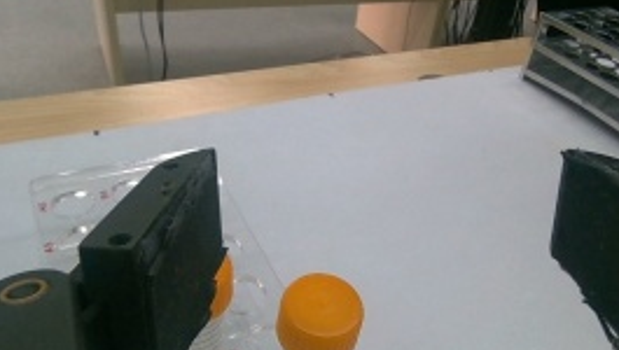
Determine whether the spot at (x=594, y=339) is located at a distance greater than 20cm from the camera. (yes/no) Yes
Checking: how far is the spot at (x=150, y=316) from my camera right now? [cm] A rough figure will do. It's roughly 7cm from the lens.
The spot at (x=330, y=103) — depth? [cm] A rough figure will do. Maybe 45cm.
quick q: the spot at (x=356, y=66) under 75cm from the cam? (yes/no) Yes
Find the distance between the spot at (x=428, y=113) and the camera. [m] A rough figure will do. The depth is 0.45m.
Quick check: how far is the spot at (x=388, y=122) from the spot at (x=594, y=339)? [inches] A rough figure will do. About 9in apart.
